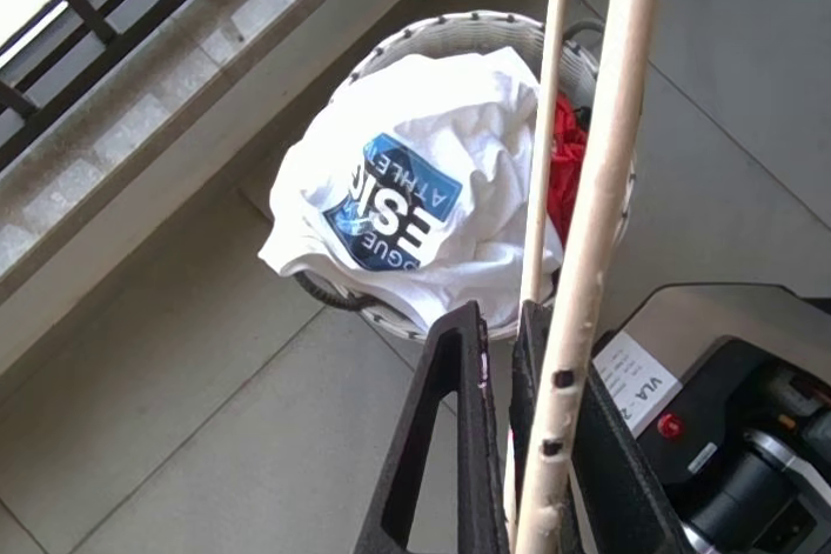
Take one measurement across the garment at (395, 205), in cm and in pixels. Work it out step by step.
Real size ≈ 25.7 cm
Edges: (386, 302), (410, 55)
Size in pixels = √((410 - 386)² + (302 - 55)²) = 248 px
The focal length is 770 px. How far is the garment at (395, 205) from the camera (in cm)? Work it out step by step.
Distance = focal length · real size / size in pixels = 770 · 25.7 / 248 = 79.8 cm
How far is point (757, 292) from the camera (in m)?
0.913
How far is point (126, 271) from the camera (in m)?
1.144
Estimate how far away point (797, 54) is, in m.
1.170
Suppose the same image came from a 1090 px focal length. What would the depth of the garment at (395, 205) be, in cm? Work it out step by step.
Distance = focal length · real size / size in pixels = 1090 · 25.7 / 248 = 113.0 cm
